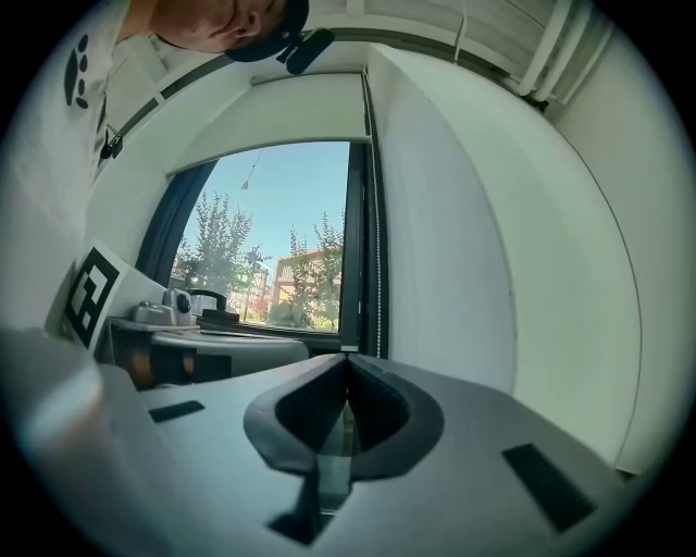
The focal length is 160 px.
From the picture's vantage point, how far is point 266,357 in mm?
86

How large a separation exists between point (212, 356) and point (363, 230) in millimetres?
344

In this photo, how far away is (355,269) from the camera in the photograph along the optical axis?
335 millimetres

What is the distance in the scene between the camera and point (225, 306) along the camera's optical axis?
349mm

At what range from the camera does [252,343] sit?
0.086 meters

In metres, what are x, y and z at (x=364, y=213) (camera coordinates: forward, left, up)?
(0.372, -0.040, 0.148)

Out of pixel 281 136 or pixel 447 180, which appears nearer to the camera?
pixel 447 180

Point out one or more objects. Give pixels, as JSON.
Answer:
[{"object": "white blind", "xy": [293, 114]}, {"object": "chain", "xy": [378, 261]}]

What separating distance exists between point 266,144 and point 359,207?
1.149ft

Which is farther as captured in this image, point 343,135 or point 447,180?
point 343,135

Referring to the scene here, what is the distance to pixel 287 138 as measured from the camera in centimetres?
38.4

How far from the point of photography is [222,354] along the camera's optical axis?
0.071m

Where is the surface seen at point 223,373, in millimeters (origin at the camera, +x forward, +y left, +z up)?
(70, 68, -53)

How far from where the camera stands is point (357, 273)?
13.09 inches

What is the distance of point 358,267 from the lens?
33.7cm

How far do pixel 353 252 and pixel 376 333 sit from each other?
16.8cm
